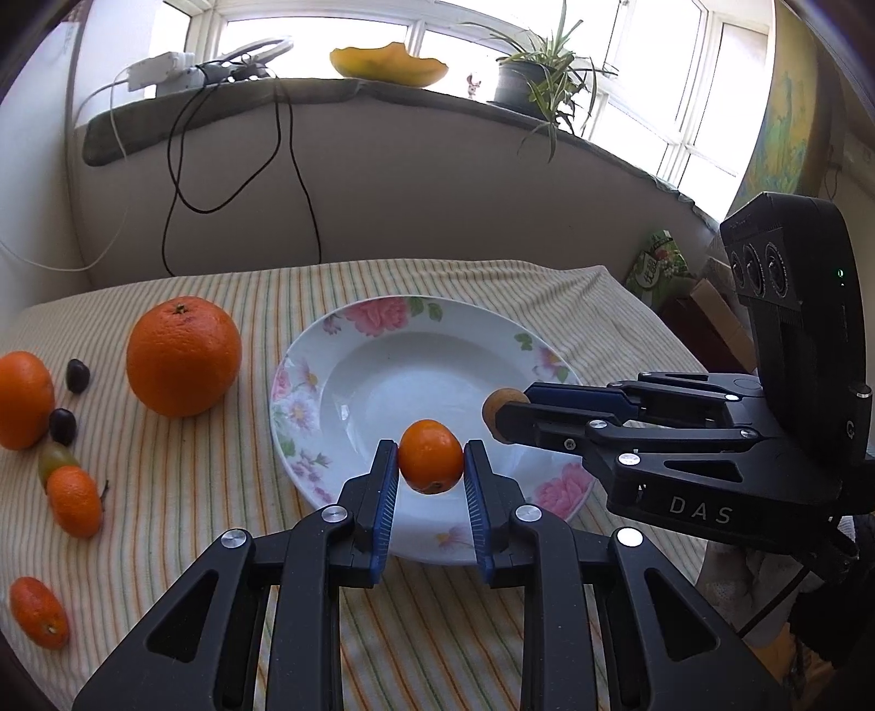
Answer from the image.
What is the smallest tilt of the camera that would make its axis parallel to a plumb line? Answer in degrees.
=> 49
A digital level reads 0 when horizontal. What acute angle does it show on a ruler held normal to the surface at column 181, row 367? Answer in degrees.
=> 31
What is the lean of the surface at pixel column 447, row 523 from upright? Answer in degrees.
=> 54
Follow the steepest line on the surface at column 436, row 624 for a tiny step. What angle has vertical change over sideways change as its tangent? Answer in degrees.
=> 0
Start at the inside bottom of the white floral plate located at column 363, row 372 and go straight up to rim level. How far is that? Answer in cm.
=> 3.0
